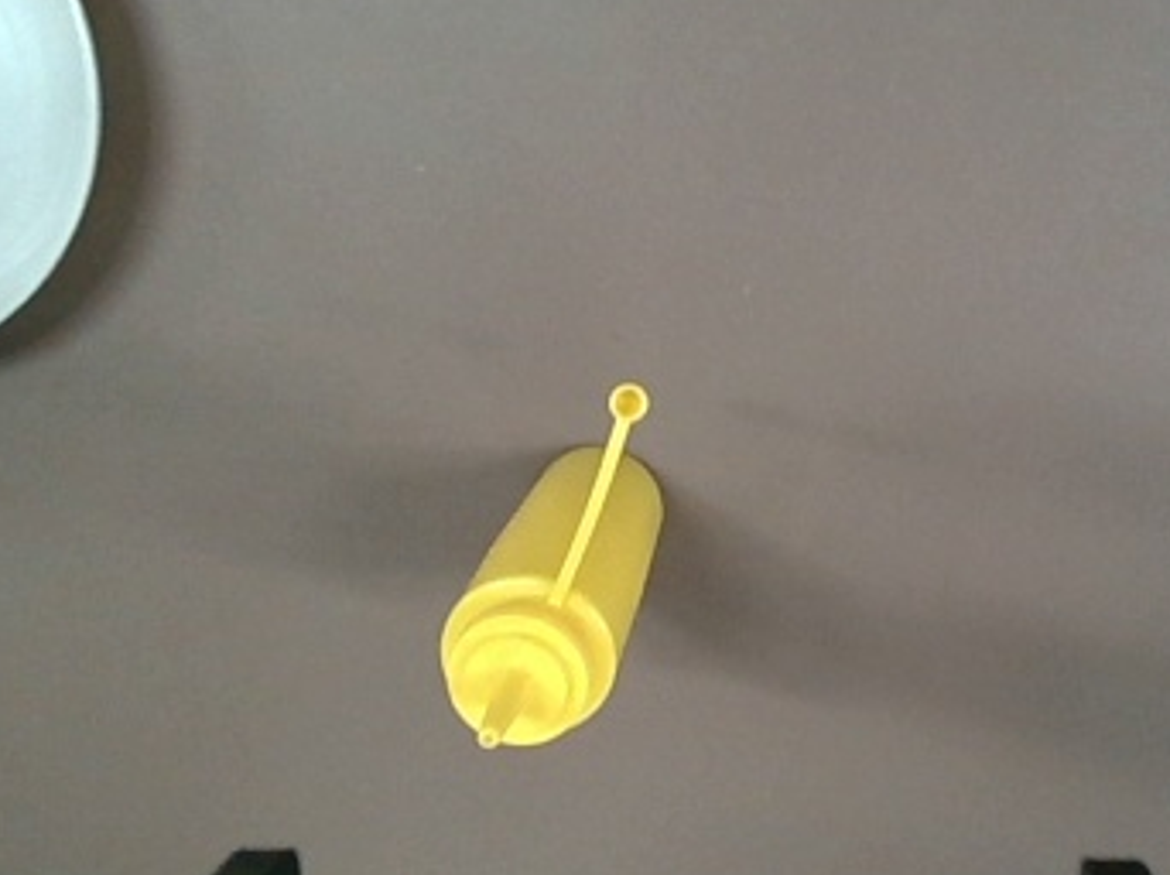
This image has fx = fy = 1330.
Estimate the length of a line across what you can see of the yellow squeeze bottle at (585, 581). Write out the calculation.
Physical span ≈ 4.4 cm
Edges: (505, 532), (633, 610)
Span in the image = √((633 - 505)² + (610 - 532)²) = 150 px
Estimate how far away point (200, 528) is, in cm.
49.5
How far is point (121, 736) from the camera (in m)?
0.52
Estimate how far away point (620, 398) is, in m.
0.48
